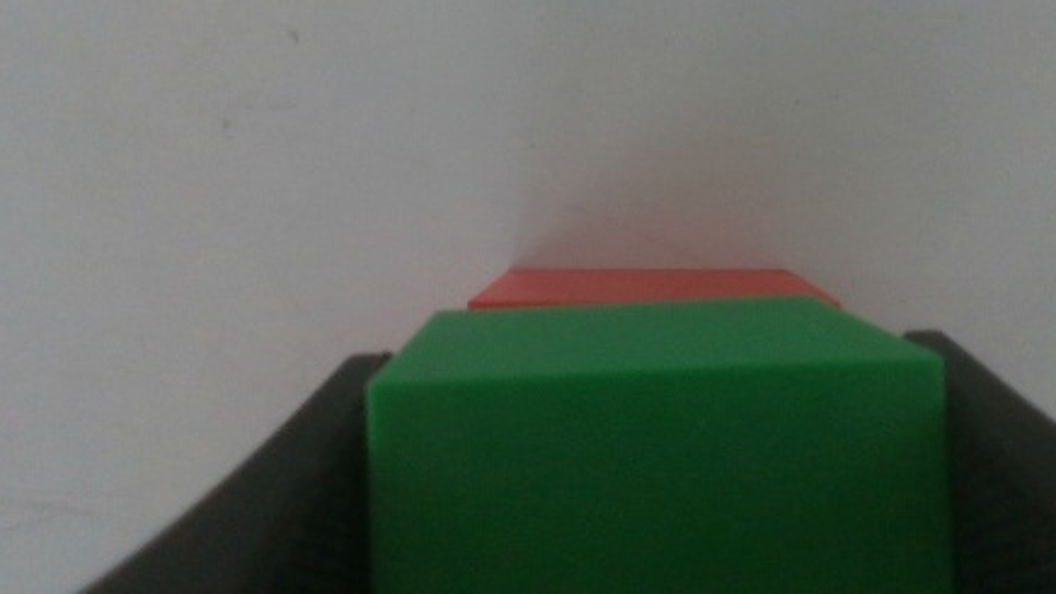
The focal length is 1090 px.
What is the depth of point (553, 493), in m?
0.102
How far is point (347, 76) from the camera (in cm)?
19.2
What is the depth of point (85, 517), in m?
0.193
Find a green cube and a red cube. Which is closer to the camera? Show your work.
Green cube: pixel (662, 452), depth ≈ 10.3 cm
Red cube: pixel (650, 284), depth ≈ 18.5 cm
Depths: 10.3 < 18.5
Closer to the camera: green cube
